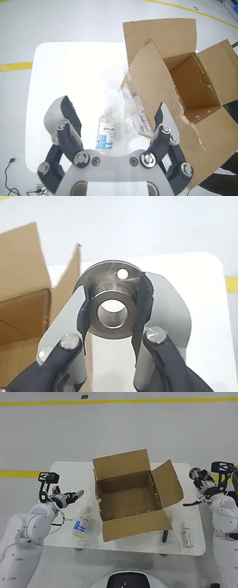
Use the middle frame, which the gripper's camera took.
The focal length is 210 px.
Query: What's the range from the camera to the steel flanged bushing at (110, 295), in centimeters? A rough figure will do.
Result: 12
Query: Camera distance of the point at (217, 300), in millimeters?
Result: 412
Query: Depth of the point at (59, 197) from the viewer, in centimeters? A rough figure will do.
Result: 210
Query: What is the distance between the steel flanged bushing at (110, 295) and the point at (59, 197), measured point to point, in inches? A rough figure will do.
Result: 91
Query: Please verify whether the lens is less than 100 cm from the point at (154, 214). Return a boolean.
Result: False
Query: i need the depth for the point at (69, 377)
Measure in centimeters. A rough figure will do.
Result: 8
